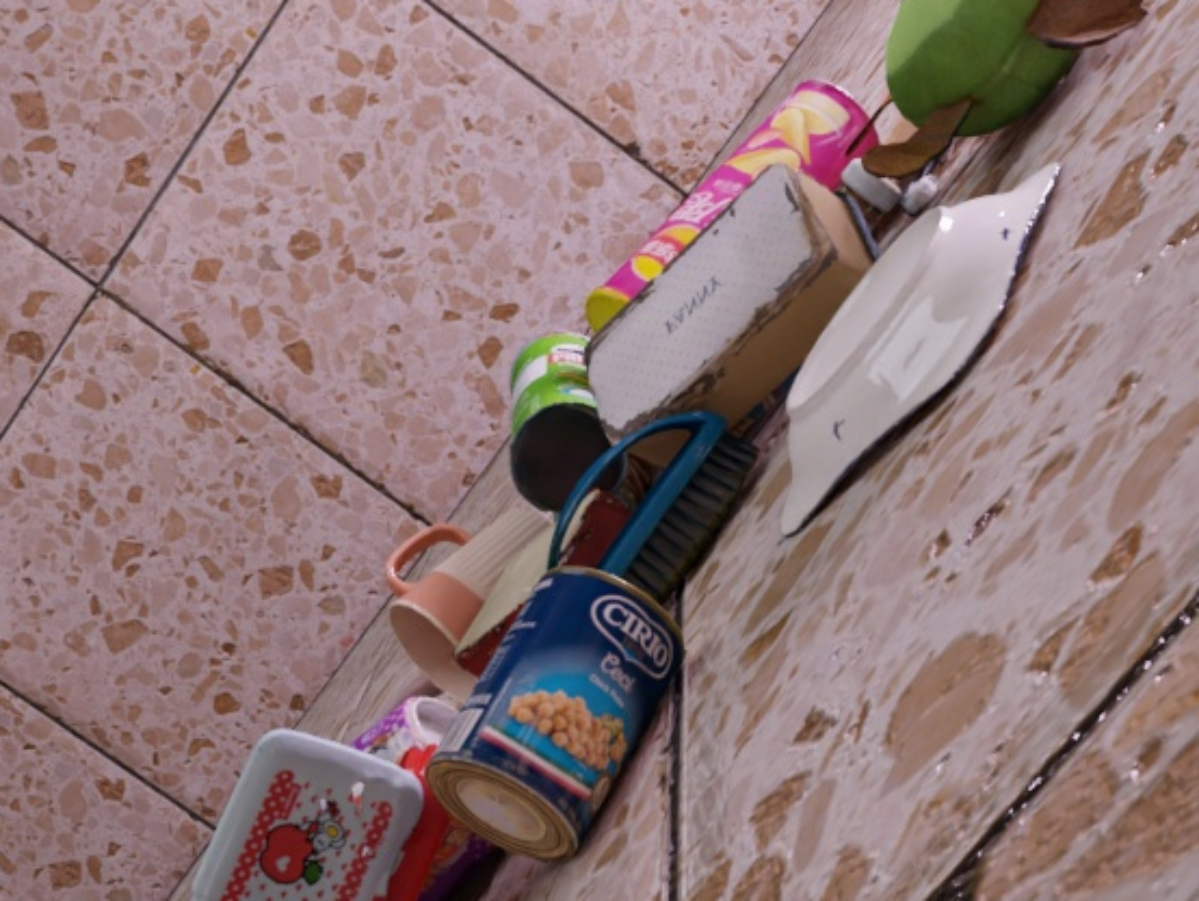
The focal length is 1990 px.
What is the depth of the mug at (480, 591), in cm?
127.5
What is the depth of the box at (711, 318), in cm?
106.3
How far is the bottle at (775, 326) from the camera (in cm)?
114.0
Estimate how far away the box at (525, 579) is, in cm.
114.5
